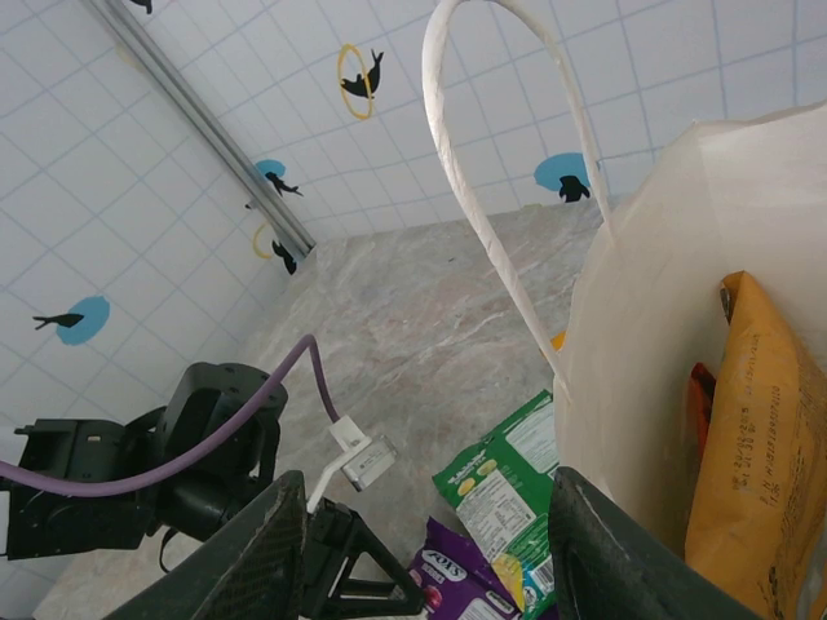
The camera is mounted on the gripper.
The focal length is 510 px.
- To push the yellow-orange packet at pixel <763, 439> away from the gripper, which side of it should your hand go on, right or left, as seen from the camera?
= left
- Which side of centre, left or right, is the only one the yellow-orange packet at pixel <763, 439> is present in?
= right
